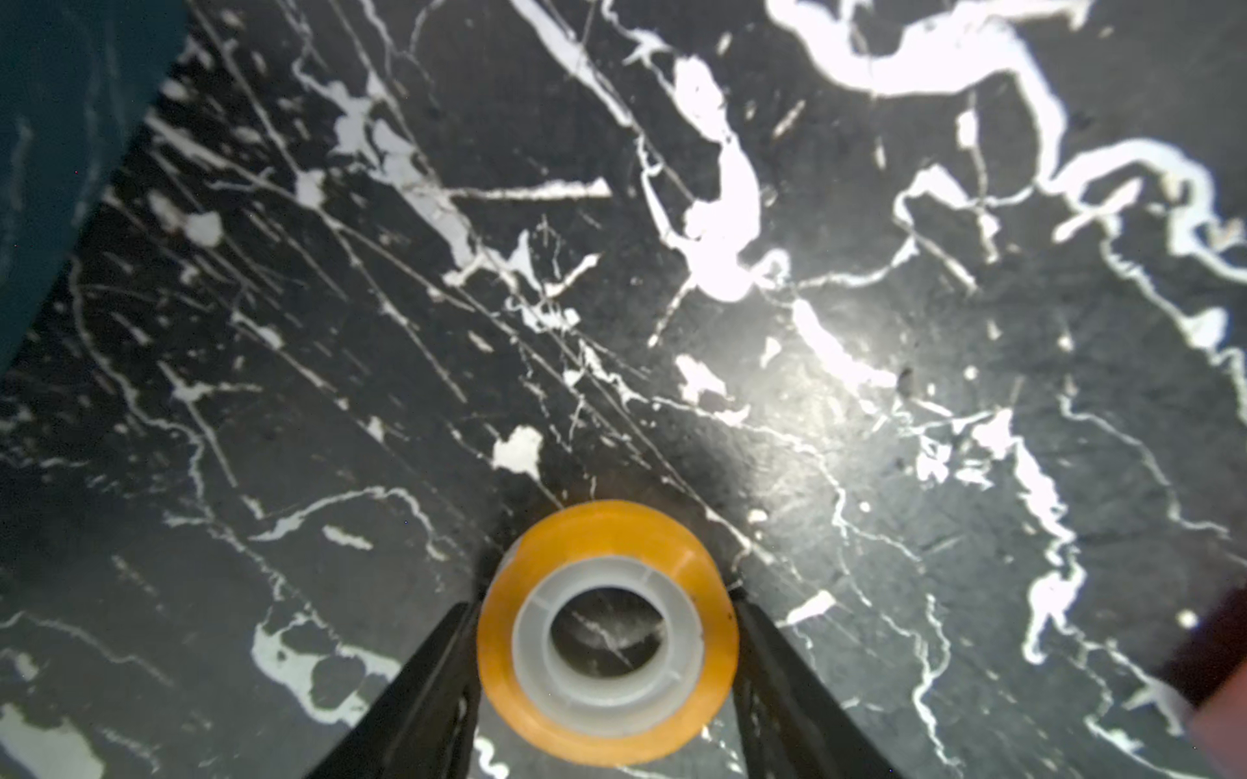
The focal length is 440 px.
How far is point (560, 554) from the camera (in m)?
0.081
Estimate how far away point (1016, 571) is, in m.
0.092
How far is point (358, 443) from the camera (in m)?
0.091
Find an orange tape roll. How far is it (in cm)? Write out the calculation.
Location: (621, 720)
Opposite edges: (494, 579), (728, 693)
Apparent size = √((728 - 494)² + (693 - 579)²) = 260 px
True size ≈ 5.0 cm
Depth = focal length · true size / apparent size = 440 · 5.0 / 260 = 8.5 cm
